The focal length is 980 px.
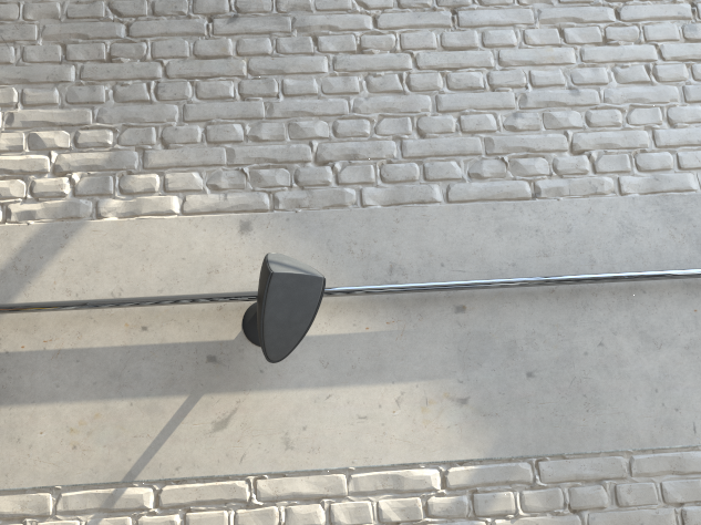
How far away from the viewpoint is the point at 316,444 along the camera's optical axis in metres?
2.79

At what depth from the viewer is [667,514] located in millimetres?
2812

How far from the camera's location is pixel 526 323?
9.67 ft

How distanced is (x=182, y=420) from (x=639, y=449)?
132 cm

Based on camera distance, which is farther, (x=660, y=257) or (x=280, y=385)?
(x=660, y=257)

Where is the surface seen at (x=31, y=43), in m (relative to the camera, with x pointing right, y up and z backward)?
(-1.02, 0.70, -3.09)

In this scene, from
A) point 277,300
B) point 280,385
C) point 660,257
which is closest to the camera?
point 277,300

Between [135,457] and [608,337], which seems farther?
[608,337]

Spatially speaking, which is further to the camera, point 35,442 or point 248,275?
point 248,275

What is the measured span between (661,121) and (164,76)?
1.60 m

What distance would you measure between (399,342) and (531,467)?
52 centimetres

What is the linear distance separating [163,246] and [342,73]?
81 centimetres

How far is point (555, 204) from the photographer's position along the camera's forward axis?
3.07m

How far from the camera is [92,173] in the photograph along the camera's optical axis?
2.97 m

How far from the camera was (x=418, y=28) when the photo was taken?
3.23 metres

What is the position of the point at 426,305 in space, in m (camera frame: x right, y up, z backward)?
(0.23, -0.13, -2.94)

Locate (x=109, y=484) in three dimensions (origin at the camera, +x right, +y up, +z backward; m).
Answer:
(-0.67, -0.62, -2.71)

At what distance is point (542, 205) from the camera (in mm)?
3065

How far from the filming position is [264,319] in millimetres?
2606

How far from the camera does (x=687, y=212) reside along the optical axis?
3.10m

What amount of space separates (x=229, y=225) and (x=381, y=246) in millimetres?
465

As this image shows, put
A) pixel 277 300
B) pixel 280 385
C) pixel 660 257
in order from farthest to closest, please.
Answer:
pixel 660 257, pixel 280 385, pixel 277 300

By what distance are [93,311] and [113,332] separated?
9 centimetres
